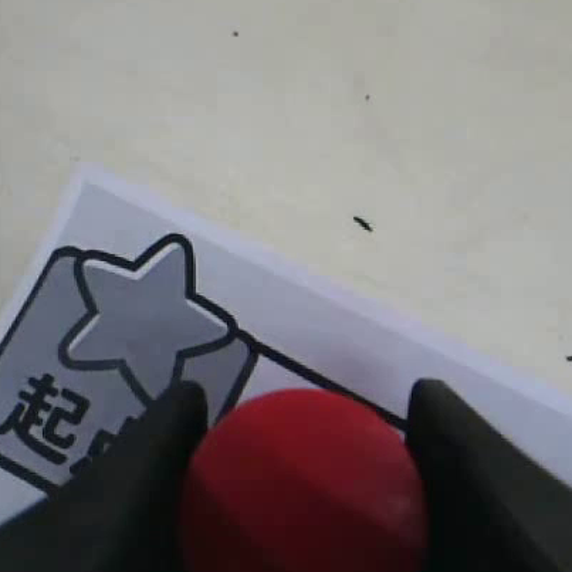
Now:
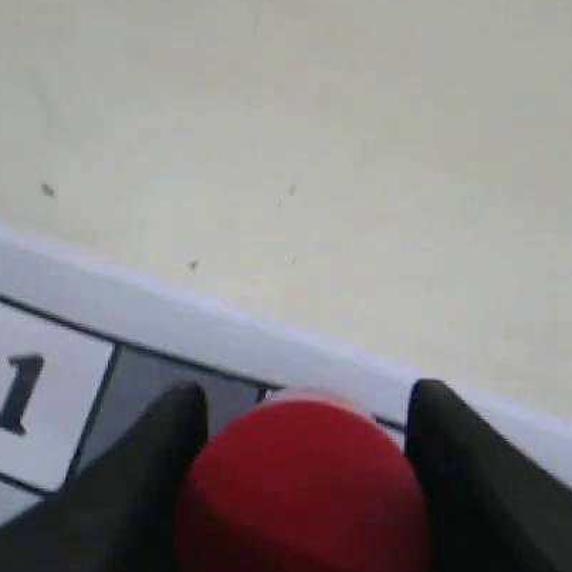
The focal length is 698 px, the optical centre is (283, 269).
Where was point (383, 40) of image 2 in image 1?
out of view
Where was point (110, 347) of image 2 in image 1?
hidden
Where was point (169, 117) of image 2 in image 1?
[555, 141]
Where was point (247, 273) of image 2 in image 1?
out of view
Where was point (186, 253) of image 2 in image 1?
[561, 342]
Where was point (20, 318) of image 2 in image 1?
hidden
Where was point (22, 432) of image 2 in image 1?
hidden
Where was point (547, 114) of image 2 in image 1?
out of view
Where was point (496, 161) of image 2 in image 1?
out of view
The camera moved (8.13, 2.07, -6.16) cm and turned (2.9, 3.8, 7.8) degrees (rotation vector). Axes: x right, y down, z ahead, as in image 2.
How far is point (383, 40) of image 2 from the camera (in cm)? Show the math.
In image 1: out of view, so can't triangulate
Depth ≈ 21.9 cm
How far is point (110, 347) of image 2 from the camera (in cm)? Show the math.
In image 1: hidden, so can't triangulate
Depth ≈ 21.2 cm
